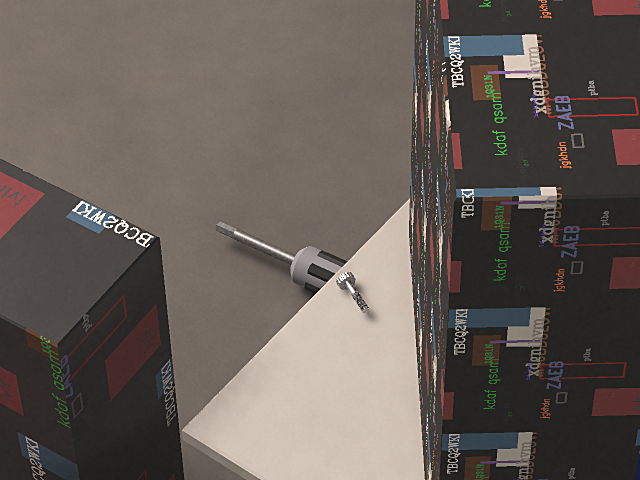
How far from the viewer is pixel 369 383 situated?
2.642 feet

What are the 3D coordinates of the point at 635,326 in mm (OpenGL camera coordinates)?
(92, -25, -629)

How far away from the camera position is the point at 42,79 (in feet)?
3.579

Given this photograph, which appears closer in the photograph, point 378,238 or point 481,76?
point 481,76

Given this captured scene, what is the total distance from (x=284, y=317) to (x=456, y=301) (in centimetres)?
37.2

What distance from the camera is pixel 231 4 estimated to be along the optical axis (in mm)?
1126

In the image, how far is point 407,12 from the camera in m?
1.121

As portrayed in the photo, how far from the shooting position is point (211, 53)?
1.102m

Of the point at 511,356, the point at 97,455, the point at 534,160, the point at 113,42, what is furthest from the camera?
the point at 113,42

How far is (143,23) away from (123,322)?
34.9 centimetres

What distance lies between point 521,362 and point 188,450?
324 millimetres

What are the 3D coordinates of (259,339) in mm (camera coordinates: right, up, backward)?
(-27, -45, -978)

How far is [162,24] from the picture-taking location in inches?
43.96

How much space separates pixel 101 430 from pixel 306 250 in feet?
0.640

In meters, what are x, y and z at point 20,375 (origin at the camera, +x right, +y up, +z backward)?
(-0.110, -0.050, -0.793)

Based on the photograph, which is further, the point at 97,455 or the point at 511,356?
the point at 97,455

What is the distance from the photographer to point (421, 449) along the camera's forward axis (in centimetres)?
78.5

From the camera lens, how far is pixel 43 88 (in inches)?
42.78

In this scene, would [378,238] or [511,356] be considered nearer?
[511,356]

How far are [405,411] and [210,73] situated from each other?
1.121ft

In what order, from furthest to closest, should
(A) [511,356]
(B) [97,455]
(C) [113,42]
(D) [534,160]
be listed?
(C) [113,42] → (B) [97,455] → (A) [511,356] → (D) [534,160]

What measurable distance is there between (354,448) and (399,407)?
2.5 centimetres

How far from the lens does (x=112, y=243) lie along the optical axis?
0.793 m
